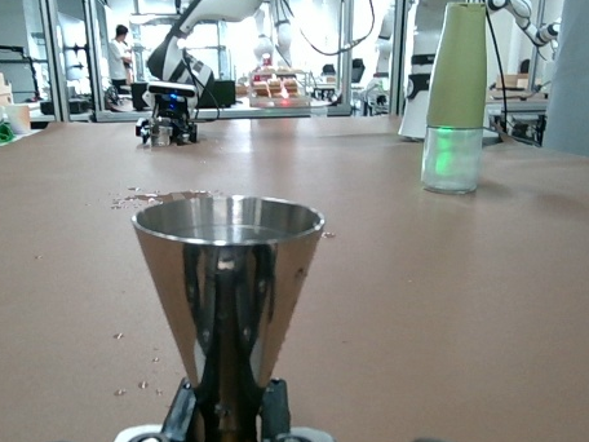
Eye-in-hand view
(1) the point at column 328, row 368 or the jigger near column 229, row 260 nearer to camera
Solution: jigger near column 229, row 260
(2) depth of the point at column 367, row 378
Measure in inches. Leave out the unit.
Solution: 10.3
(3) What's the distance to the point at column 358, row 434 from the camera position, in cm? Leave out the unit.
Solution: 21.8
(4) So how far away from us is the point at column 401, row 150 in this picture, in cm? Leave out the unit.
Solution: 102.8
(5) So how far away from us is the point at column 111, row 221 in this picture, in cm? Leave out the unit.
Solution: 53.8
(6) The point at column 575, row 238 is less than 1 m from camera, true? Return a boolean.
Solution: True
